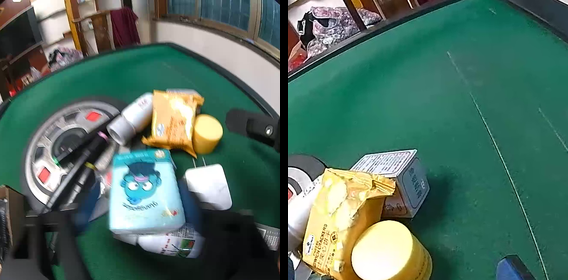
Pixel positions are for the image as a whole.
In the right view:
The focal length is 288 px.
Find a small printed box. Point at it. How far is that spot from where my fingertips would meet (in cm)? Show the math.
Where the fingertips would meet: pixel (397, 257), depth ≈ 12.9 cm
Small printed box: pixel (399, 178), depth ≈ 17.8 cm
Ahead = object depth − fingertip depth = 17.8 − 12.9 = 4.9 cm
Right of the fingertips ≈ 0.2 cm
Down from the fingertips ≈ -3.6 cm
Total distance = √(ahead² + right² + down²) = √(4.9² + 0.2² + (-3.6)²) = 6.1 cm
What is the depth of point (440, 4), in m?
0.46
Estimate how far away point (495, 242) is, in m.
0.17
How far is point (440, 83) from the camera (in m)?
0.30
